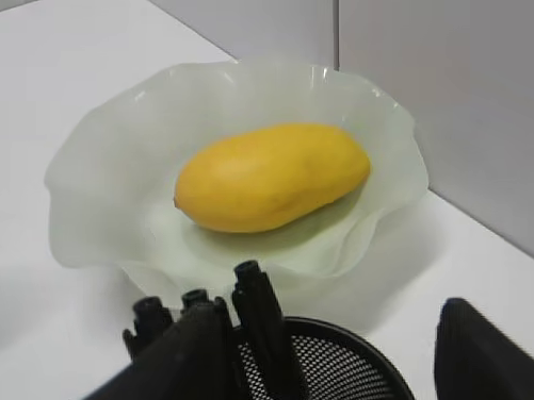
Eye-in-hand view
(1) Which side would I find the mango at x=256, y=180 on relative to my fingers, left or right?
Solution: left
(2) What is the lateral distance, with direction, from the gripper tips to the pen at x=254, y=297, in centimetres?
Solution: left: 2.1
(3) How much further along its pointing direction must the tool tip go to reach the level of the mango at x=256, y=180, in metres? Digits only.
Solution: 0.189
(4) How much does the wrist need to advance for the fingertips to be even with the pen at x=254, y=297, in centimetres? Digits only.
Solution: 2.7
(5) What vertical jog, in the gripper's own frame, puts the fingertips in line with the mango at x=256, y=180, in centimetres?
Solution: down: 2.3
